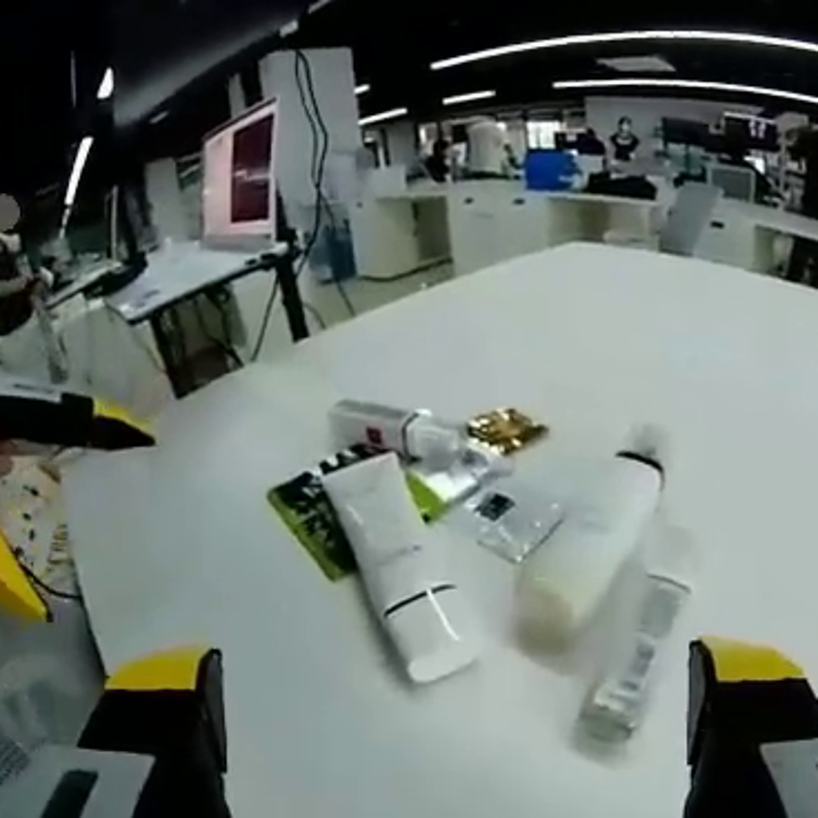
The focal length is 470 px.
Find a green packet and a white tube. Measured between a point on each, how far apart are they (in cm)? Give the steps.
Green packet: at (298, 501), depth ≈ 34.4 cm
White tube: at (423, 612), depth ≈ 22.1 cm
Difference across the image ≈ 11.0 cm
Depth difference = 34.4 − 22.1 = 12.3 cm
Distance = √(difference across the image² + depth difference²) = √(11.0² + 12.3²) = 16.5 cm
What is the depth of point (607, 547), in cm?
23.5
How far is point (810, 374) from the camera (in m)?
0.442
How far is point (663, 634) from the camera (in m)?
0.192
